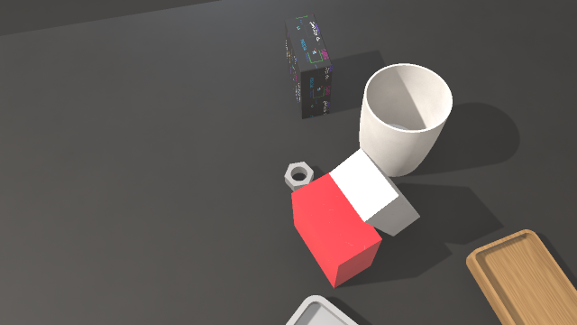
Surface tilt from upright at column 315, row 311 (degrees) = 90°
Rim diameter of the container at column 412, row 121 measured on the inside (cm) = 7.2 cm
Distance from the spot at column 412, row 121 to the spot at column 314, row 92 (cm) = 10.8 cm
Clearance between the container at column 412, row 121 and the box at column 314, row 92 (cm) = 4.1 cm
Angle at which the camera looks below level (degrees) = 60°
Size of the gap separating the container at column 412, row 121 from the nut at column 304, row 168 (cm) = 5.4 cm
